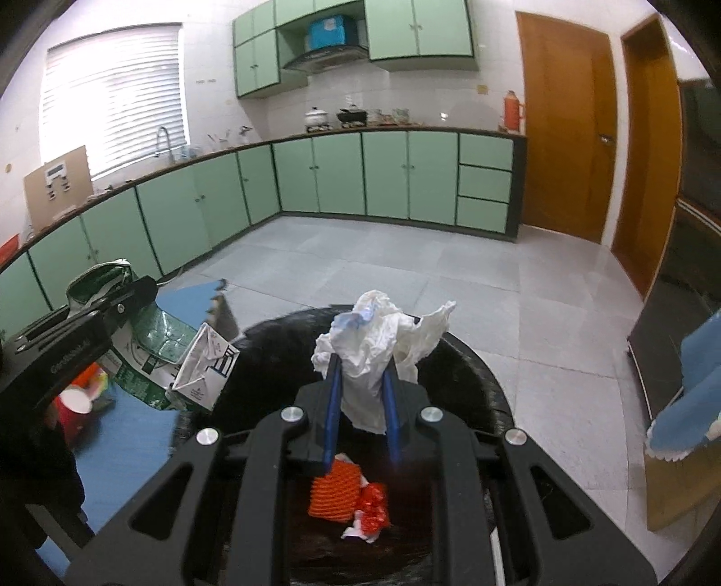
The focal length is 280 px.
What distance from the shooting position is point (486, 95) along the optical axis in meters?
1.643

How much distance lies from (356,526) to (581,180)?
261.9 cm

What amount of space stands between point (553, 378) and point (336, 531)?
0.874 metres

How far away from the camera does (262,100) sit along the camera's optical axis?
241.2cm

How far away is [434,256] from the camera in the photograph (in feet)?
5.311

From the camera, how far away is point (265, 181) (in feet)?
7.365

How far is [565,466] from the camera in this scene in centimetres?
51.2

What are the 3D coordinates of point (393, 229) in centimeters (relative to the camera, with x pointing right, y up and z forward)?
(23.1, 48.3, 201.8)

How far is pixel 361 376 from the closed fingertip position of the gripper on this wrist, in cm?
2.3

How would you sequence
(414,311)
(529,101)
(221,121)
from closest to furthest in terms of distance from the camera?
(414,311), (529,101), (221,121)

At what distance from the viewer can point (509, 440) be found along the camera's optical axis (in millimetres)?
63

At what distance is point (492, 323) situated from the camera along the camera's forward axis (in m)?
1.080

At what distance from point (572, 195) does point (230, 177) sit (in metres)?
2.844

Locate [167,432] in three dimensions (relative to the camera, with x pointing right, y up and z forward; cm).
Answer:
(-21.5, -15.3, 22.0)

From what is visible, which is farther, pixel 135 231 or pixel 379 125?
pixel 379 125

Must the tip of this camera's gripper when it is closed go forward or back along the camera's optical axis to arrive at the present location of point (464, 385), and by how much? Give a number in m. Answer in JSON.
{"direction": "forward", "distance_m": 0.138}

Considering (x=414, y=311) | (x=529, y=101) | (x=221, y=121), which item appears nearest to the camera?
(x=414, y=311)

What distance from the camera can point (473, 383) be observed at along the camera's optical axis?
0.255 metres

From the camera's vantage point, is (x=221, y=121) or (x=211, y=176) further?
(x=221, y=121)

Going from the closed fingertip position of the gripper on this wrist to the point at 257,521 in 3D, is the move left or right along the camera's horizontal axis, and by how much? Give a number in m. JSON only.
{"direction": "left", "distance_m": 0.023}

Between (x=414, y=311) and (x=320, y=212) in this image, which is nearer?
(x=414, y=311)

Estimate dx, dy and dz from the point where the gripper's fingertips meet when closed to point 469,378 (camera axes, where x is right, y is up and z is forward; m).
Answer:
(0.109, -0.050, 0.132)

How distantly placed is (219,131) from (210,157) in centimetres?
75.4

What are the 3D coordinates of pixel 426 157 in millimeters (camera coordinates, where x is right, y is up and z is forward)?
(438, 945, 1709)

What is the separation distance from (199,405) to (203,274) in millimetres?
1798

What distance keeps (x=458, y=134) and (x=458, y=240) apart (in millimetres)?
738

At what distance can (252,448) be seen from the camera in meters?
0.061
